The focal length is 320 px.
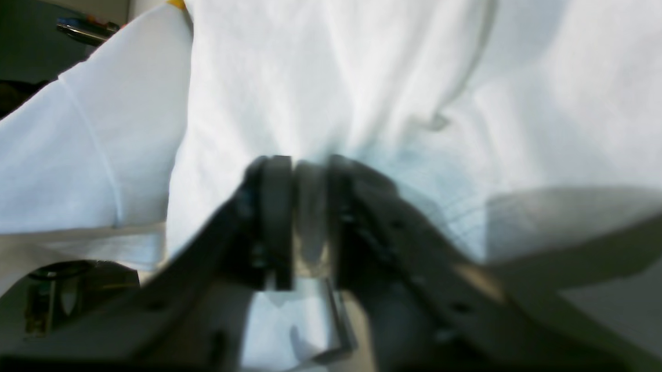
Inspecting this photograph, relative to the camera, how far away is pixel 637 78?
0.228ft

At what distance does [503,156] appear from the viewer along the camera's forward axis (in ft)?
0.29

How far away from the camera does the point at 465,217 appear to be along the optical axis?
9.1cm

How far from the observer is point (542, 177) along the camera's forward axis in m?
0.08

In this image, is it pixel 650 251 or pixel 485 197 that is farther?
pixel 485 197

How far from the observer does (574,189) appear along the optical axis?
0.08 metres

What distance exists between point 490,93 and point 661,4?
36mm

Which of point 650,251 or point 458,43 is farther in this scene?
point 458,43

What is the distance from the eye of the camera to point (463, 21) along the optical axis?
9.7 cm

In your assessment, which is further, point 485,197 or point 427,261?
point 485,197

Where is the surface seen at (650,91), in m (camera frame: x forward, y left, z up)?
(0.068, -0.067, 0.020)

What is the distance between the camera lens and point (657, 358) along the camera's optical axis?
0.06 m

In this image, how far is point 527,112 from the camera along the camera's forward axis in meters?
0.09

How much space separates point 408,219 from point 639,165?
49mm

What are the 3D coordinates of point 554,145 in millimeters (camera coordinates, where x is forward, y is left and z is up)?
(80, -55, 10)

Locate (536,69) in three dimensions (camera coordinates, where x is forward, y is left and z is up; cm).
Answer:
(8.5, -5.4, 3.0)

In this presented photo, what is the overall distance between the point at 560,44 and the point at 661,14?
18mm

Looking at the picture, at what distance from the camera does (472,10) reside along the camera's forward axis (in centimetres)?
9.6

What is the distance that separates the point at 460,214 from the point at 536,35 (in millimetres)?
51
